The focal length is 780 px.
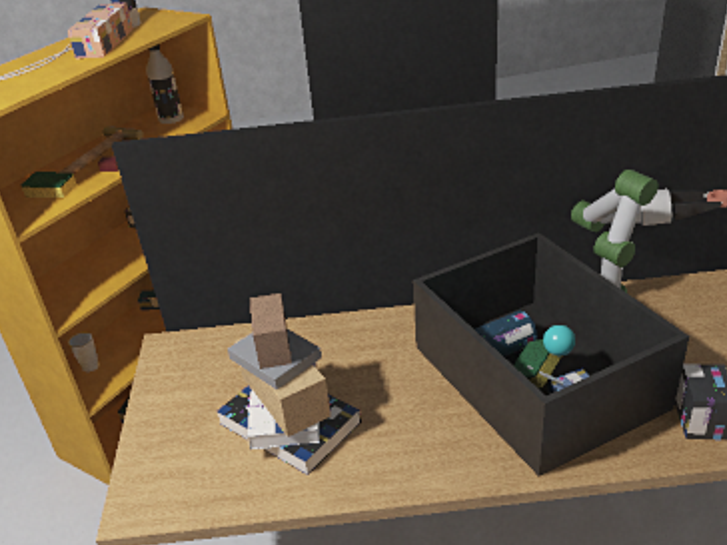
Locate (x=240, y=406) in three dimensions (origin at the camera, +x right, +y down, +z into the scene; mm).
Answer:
(-229, 251, 1442)

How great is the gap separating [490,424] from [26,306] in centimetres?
113.7

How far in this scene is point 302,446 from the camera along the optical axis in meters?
1.346

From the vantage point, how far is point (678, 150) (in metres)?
1.781

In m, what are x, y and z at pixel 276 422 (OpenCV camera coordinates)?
(-0.152, 0.263, 1.350)

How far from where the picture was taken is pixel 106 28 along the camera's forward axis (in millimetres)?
1845

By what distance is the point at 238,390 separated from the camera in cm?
152.9

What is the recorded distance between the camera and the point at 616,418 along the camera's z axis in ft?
4.322

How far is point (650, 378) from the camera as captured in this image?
4.285 ft

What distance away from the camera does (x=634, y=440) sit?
134.3cm

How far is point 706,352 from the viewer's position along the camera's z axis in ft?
4.965

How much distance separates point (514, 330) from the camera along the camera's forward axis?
4.947 feet

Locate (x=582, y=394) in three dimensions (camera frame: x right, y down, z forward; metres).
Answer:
(0.348, 0.195, 1.233)

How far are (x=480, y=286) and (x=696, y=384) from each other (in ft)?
1.470

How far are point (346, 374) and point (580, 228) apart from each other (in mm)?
717
